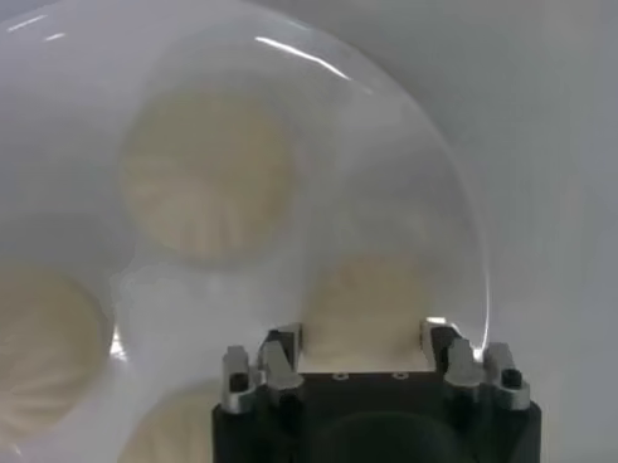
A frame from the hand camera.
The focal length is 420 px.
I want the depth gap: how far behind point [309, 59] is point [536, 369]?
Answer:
~5.0 centimeters
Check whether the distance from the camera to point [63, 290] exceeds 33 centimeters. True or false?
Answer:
false
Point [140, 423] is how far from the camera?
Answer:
~24.7 centimeters
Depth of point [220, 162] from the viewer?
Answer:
~24.4 centimeters
